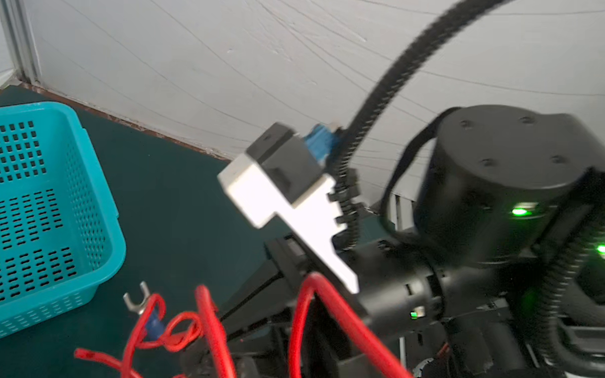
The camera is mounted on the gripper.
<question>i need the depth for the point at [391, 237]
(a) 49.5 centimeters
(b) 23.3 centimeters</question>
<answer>(b) 23.3 centimeters</answer>
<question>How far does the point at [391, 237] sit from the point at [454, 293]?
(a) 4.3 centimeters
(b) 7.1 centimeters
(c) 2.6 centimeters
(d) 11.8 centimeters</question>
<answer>(a) 4.3 centimeters</answer>
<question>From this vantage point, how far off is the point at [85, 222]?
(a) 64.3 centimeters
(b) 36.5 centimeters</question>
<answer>(b) 36.5 centimeters</answer>
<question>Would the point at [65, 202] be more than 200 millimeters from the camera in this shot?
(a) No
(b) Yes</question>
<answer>(b) Yes</answer>
